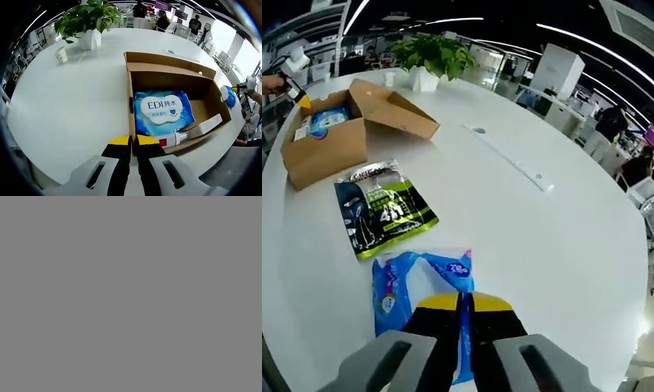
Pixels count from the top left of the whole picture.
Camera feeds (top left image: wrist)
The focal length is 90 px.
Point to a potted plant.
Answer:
[90, 20]

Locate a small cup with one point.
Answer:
(61,54)

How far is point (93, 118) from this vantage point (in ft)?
0.657

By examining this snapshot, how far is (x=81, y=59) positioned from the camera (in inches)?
13.34

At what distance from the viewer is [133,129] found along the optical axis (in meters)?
0.110

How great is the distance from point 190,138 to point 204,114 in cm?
13.5

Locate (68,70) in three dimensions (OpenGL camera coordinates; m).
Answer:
(-0.292, 0.120, -0.293)

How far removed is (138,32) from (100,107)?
767 mm

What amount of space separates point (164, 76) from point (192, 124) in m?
0.161

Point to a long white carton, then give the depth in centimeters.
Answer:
(204, 126), 13.8 centimeters

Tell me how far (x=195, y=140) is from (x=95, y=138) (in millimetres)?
227

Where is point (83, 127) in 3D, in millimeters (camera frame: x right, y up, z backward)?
(-128, -77, -183)

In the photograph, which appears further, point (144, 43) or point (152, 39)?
point (152, 39)

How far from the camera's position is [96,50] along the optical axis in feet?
1.276

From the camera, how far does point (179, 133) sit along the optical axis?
15.1 centimetres

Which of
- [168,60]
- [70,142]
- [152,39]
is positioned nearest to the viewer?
[70,142]

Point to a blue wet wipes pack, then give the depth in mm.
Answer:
(163, 111), 189 mm

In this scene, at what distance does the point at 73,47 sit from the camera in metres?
0.438

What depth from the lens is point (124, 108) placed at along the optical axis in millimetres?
223

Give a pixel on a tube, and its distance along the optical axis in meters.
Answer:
[174, 140], 0.141 meters

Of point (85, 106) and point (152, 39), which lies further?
point (152, 39)

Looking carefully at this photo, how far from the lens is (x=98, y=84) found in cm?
26.0
